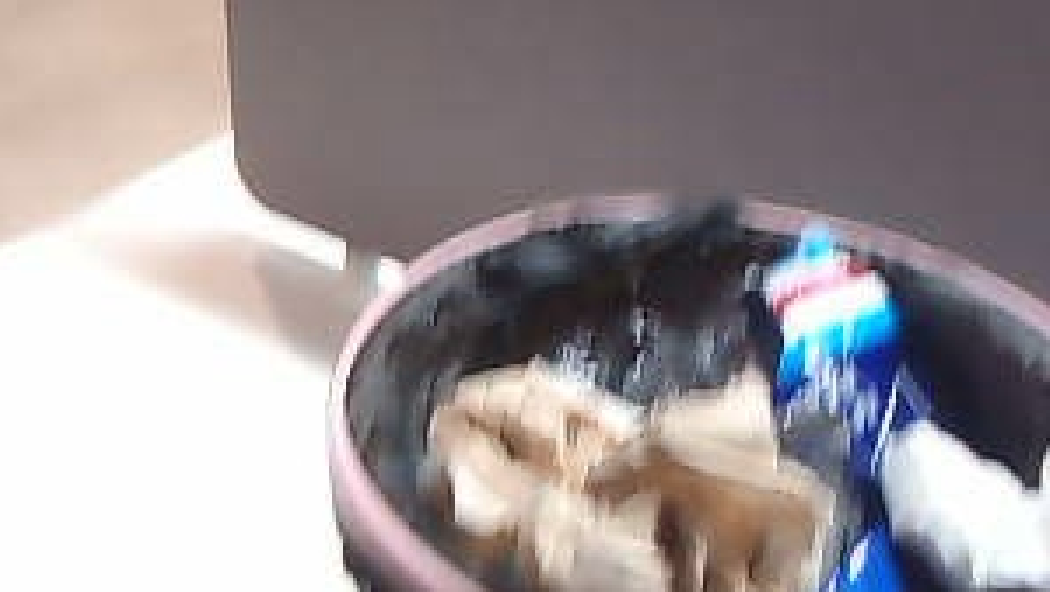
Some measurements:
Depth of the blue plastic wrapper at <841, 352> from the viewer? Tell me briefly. Looks like 51.7 centimetres.
